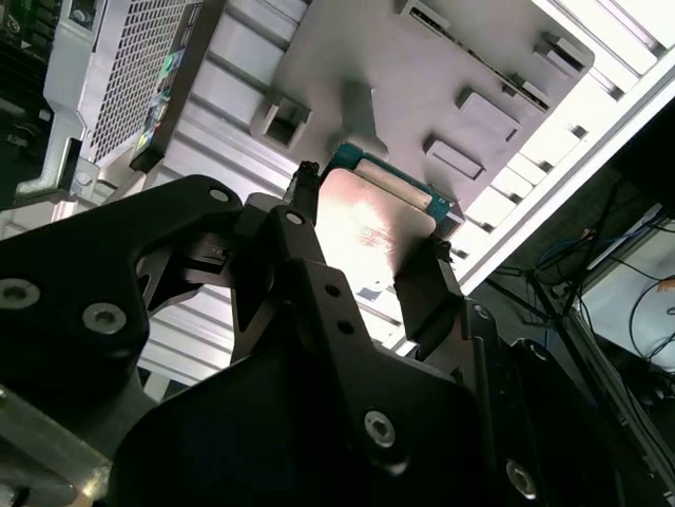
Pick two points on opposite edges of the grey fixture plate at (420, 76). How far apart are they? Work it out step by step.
Actual span ≈ 22.3 cm
Edge pixels: (291, 46), (545, 118)
Apparent span = sqrt((545 - 291)^2 + (118 - 46)^2) = 264 px
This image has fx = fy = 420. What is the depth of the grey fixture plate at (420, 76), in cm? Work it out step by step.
Depth = focal length * actual span / apparent span = 420 * 22.3 / 264 = 35.5 cm
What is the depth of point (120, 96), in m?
0.253
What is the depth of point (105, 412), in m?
0.060
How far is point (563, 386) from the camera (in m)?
0.101
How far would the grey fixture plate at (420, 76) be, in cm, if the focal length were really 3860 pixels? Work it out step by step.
Depth = focal length * actual span / apparent span = 3860 * 22.3 / 264 = 326.1 cm
